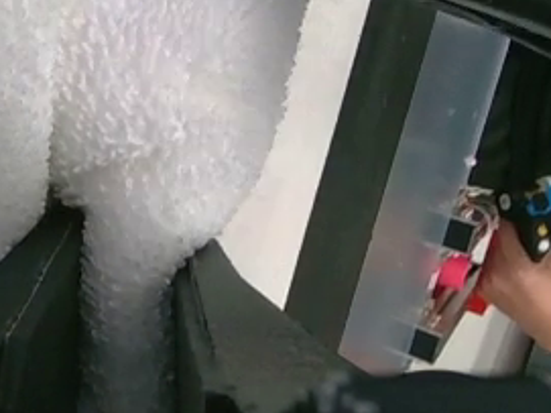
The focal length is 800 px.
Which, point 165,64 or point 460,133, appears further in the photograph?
point 460,133

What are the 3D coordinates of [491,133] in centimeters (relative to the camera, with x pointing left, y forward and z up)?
(-26.2, 103.2, 9.3)

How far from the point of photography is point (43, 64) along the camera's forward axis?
10.8cm

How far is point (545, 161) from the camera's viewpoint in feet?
3.335

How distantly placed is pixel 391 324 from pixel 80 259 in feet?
1.890

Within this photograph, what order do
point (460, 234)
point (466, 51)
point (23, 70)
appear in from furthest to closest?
point (460, 234) > point (466, 51) > point (23, 70)

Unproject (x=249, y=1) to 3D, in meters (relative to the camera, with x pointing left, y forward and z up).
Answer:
(0.004, 0.118, 0.031)

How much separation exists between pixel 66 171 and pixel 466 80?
56.6cm

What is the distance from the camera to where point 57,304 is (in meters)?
0.112

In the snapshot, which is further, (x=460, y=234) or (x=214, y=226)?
(x=460, y=234)

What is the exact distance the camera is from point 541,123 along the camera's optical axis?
1001mm

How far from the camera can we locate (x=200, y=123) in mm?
120

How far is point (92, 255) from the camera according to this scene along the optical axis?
120 mm

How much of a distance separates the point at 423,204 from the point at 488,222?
0.309 meters

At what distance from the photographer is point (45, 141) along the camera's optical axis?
11.5 centimetres

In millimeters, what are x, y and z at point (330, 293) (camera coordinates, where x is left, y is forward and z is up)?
(-27, 430, -45)

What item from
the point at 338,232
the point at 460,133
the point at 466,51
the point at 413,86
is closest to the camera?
the point at 338,232

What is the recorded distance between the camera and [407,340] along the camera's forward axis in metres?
0.826

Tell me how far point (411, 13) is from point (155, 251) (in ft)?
1.029

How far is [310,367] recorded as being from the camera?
80mm

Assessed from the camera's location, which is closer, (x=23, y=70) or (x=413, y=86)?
(x=23, y=70)

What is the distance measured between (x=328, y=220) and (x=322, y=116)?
0.074 m
